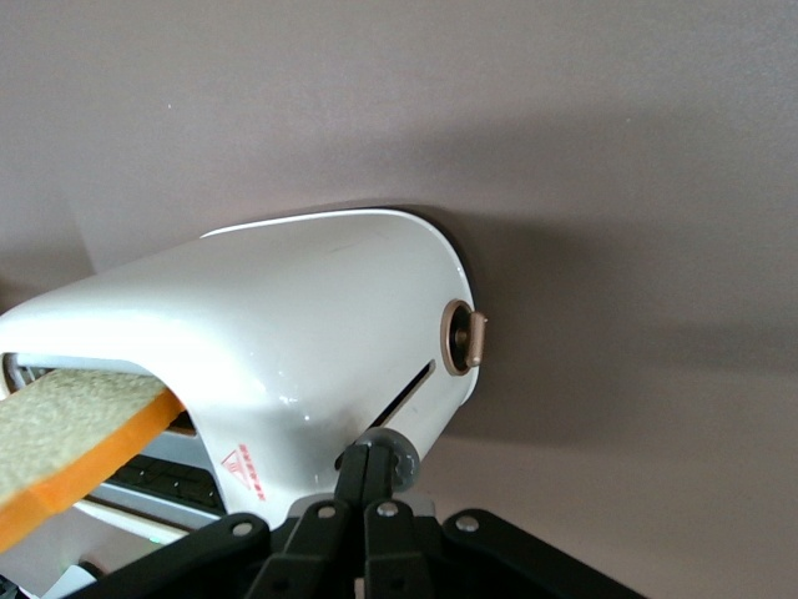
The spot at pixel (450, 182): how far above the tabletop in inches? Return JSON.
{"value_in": 0.0}
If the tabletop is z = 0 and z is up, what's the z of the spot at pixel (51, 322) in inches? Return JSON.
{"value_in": 6.2}
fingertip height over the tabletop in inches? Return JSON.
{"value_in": 6.0}
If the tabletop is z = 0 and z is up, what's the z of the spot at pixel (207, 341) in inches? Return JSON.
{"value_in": 6.2}
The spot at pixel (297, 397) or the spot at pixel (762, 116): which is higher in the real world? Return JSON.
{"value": "spot at pixel (297, 397)"}
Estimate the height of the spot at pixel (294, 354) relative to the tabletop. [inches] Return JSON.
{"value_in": 5.6}
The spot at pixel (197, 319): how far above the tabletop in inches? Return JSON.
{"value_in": 6.0}
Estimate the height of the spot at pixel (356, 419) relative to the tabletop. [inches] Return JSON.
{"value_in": 5.3}
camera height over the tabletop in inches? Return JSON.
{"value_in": 10.0}
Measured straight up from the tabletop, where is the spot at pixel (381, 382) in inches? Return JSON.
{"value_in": 4.5}
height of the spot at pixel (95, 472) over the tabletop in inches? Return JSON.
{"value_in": 7.2}
